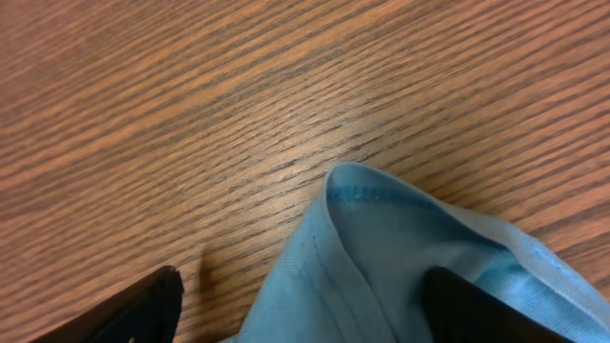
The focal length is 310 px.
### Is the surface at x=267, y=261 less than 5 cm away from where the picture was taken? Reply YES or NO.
NO

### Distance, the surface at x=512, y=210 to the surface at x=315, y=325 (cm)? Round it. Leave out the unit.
7

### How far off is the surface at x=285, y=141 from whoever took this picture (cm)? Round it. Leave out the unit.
11

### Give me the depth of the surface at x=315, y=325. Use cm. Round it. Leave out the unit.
10

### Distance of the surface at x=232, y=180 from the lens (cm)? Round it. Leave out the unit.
11

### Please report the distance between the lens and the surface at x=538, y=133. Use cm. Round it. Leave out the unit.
10

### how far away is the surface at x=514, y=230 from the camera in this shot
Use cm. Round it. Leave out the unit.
9

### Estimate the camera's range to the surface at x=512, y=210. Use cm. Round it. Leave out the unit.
10

